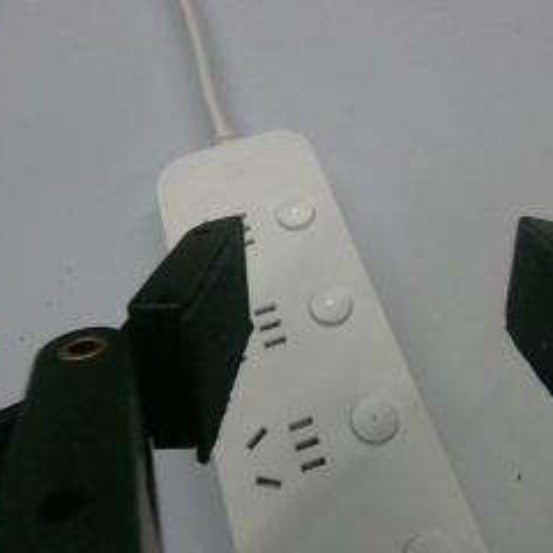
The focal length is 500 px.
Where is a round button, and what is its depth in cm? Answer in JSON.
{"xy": [374, 415], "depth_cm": 15.7}
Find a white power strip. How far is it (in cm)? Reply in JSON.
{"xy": [337, 478], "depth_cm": 15.1}
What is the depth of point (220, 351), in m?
0.087
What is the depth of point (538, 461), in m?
0.180
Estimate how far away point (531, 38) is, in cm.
29.2
